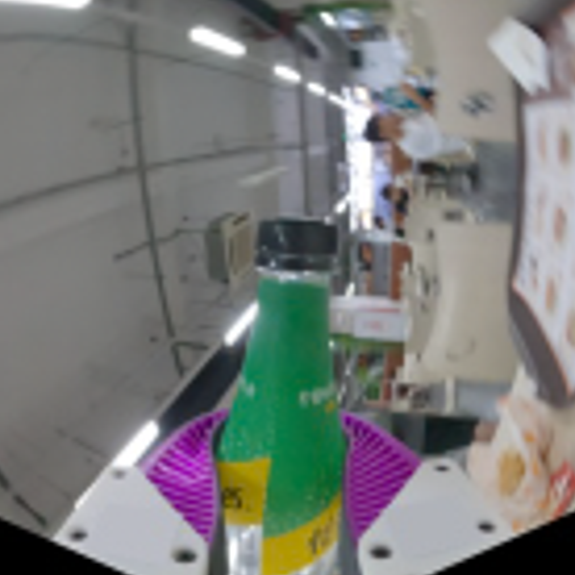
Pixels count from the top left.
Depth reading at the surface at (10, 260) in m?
2.35 m
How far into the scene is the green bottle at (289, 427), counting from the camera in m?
0.10 m
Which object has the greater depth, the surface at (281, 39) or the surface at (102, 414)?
the surface at (281, 39)
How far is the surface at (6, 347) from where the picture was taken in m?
2.33 m
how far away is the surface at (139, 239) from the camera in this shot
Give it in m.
3.92 m
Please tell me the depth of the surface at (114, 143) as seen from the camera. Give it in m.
3.14 m
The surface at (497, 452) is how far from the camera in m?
0.38 m
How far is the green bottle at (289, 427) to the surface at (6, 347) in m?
3.27 m
